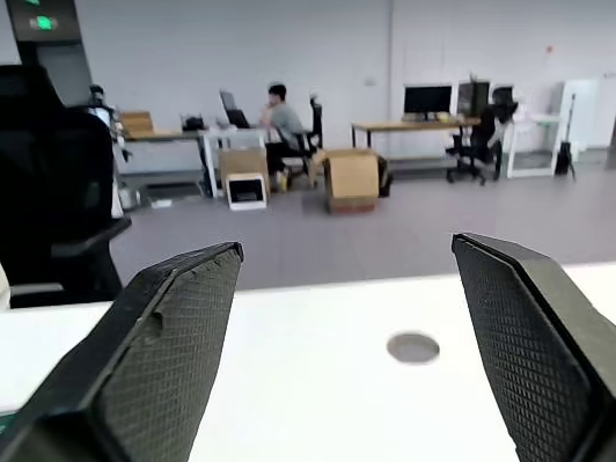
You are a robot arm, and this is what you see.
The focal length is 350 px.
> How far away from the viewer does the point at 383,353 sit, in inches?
14 in
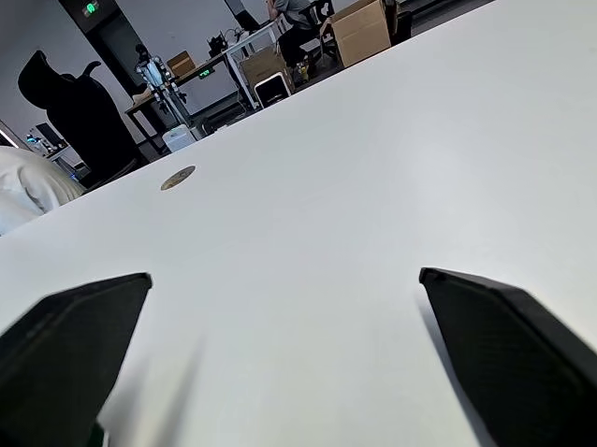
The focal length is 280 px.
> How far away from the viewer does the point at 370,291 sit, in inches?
5 in
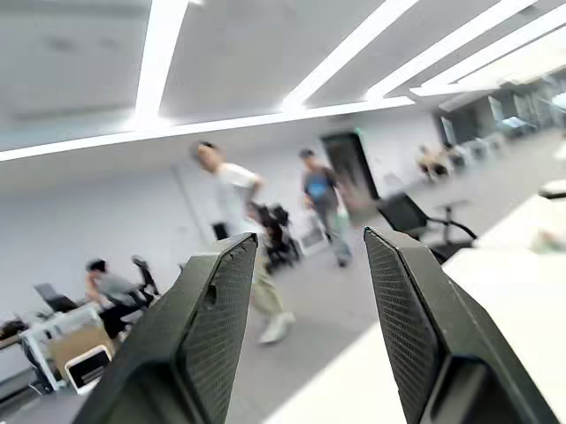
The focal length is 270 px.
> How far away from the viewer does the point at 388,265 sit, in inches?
3 in
